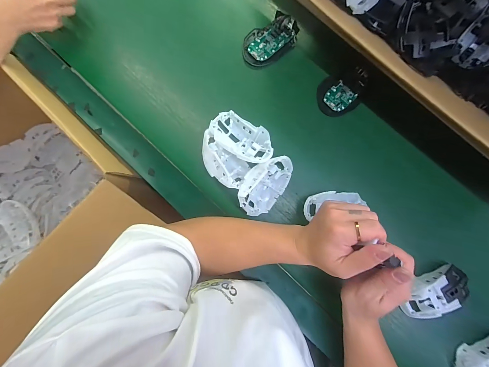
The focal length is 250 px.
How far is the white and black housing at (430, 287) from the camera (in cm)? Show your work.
Opposite edges: (400, 309), (467, 278)
Physical size: about 12.1 cm
Apparent size = sqrt((467 - 400)^2 + (309 - 278)^2) = 74 px
Distance = focal length * physical size / apparent size = 250 * 12.1 / 74 = 40.9 cm
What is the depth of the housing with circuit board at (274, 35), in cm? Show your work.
Opposite edges: (244, 61), (295, 20)
Physical size: about 12.4 cm
Apparent size = sqrt((295 - 244)^2 + (61 - 20)^2) = 65 px
Distance = focal length * physical size / apparent size = 250 * 12.4 / 65 = 47.7 cm
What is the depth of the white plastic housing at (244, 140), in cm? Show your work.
Opposite edges: (210, 120), (273, 154)
Physical size: about 12.7 cm
Apparent size = sqrt((273 - 210)^2 + (154 - 120)^2) = 72 px
Distance = focal length * physical size / apparent size = 250 * 12.7 / 72 = 44.1 cm
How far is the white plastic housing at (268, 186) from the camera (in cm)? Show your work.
Opposite edges: (286, 156), (244, 210)
Physical size: about 11.8 cm
Apparent size = sqrt((286 - 244)^2 + (210 - 156)^2) = 68 px
Distance = focal length * physical size / apparent size = 250 * 11.8 / 68 = 43.4 cm
